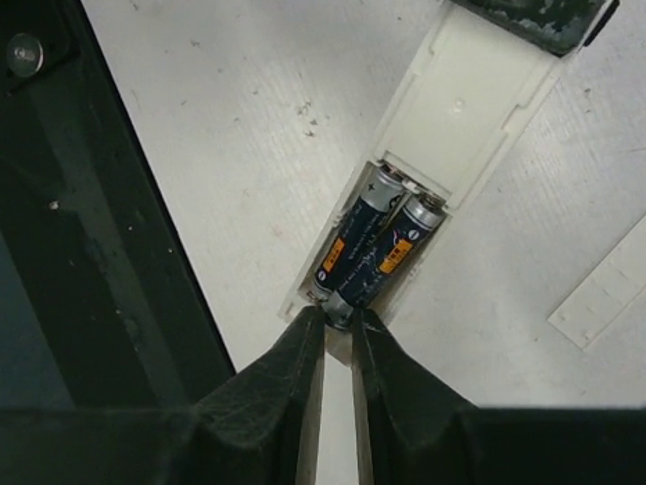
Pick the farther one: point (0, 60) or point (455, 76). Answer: Point (0, 60).
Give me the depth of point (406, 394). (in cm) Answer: About 8.5 cm.
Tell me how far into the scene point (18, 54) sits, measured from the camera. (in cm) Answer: About 39.5 cm.
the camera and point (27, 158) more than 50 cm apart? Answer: No.
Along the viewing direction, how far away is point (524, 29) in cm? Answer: About 10.2 cm.
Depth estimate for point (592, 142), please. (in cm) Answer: About 30.3 cm.
